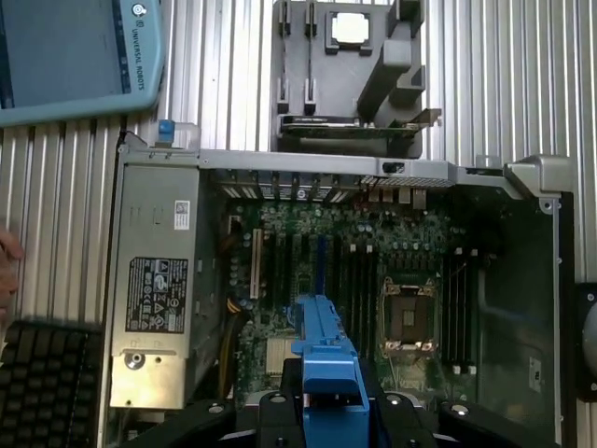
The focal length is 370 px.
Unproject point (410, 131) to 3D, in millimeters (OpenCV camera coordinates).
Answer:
(131, -113, 425)

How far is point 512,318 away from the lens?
0.41 m

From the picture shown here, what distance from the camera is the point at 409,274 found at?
473mm

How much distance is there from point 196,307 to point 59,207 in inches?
11.55

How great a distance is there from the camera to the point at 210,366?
396mm

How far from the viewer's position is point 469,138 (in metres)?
0.51

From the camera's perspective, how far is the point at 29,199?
19.16 inches

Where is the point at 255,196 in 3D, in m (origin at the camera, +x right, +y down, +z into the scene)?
(-0.051, -0.038, 0.444)

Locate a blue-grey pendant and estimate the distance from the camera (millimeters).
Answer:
(85,56), 467 millimeters

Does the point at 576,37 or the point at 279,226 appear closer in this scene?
the point at 279,226

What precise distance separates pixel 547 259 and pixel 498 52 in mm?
333

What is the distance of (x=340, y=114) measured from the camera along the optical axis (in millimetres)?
492

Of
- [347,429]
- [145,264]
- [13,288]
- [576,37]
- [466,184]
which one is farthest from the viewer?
[576,37]

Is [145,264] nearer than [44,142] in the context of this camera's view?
Yes

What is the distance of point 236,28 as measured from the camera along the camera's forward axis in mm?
504

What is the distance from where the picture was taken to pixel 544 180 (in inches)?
13.12

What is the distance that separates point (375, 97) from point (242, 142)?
0.18 metres

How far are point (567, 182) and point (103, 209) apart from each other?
1.740 ft
